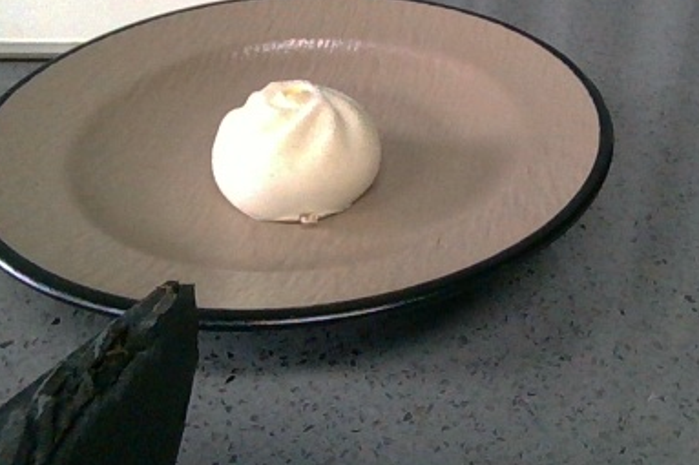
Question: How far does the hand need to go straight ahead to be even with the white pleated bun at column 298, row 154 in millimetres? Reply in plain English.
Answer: 126mm along the approach axis.

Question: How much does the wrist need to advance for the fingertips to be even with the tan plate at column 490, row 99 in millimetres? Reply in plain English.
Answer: Something like 194mm.

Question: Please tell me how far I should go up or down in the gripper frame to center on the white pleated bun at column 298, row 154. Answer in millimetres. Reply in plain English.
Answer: The gripper should go 52mm down.

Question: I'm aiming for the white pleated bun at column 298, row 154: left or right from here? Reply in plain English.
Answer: Left!

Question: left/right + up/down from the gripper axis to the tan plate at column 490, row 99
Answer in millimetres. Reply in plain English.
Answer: You'd move 22mm right and 66mm down.

